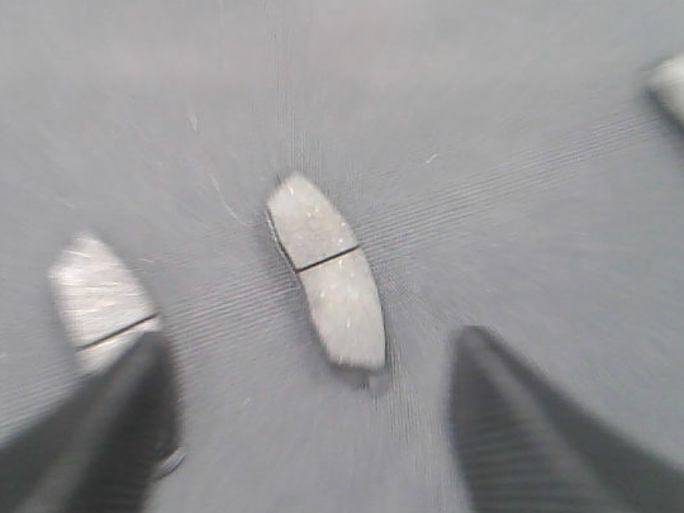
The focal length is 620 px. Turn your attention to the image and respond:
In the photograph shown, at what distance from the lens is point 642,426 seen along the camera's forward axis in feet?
0.945

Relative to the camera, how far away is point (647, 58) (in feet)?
1.223

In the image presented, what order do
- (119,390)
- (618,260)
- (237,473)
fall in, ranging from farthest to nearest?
1. (618,260)
2. (237,473)
3. (119,390)

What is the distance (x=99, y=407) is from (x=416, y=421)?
21.4cm

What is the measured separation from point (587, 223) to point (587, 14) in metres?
0.148

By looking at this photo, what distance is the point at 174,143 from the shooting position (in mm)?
335

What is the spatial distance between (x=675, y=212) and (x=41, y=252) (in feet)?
1.057

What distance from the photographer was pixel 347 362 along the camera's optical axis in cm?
28.3

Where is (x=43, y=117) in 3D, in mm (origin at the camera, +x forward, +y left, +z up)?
(337, 166, 78)

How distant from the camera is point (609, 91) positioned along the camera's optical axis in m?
0.361

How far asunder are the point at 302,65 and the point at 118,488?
12.08 inches

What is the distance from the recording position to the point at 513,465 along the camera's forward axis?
9.4 centimetres

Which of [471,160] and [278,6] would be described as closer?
[471,160]

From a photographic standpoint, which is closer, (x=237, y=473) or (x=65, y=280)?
(x=237, y=473)

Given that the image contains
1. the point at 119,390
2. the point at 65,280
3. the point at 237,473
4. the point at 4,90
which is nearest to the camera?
the point at 119,390

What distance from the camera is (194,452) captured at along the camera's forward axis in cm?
27.3

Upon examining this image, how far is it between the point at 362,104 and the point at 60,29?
19.0 centimetres

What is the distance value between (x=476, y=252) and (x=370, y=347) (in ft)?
0.254

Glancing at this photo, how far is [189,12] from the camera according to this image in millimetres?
374

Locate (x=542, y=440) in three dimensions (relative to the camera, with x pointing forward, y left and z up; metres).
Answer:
(0.084, -0.026, -0.024)

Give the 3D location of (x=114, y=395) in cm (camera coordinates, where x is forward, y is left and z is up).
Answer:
(9.0, 3.3, -2.0)

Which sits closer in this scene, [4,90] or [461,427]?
[461,427]

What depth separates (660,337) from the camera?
0.997 ft
